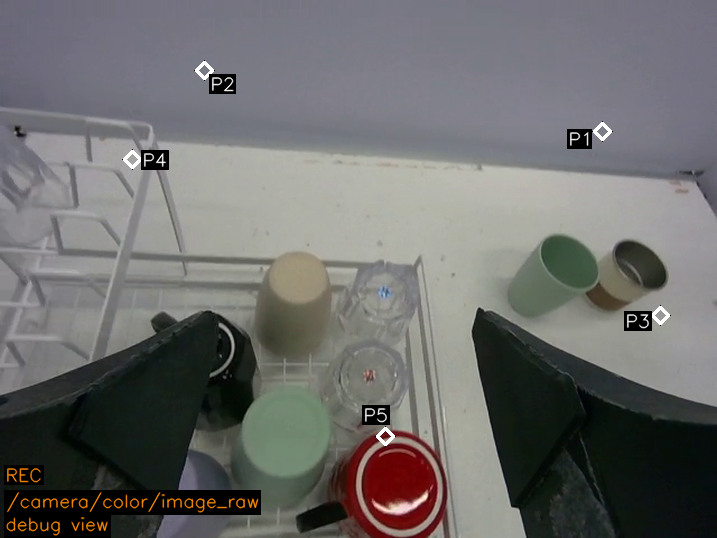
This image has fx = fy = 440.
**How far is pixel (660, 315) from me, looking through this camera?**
63.1 centimeters.

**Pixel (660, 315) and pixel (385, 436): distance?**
50.6 centimeters.

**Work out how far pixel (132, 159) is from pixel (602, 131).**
72.9 centimeters.

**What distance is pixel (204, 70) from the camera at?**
55.7 centimeters.

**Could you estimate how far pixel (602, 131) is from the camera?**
72.5 centimeters.

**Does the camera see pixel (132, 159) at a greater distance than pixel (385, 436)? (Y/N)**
Y.

